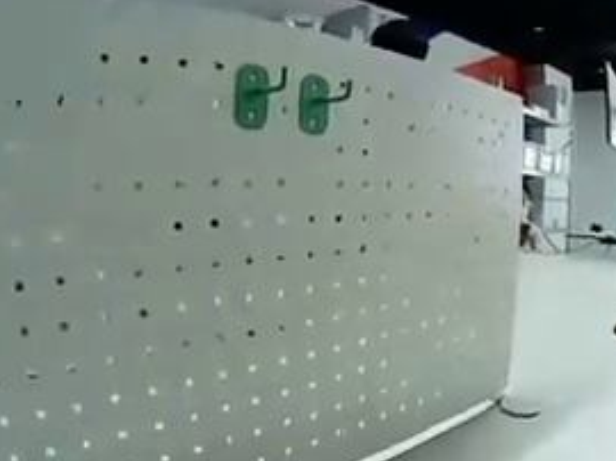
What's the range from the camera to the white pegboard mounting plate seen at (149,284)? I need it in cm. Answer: ~28.9 centimetres
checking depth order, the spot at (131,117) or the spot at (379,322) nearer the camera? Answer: the spot at (131,117)
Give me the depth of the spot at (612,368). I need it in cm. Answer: ~60.2 centimetres
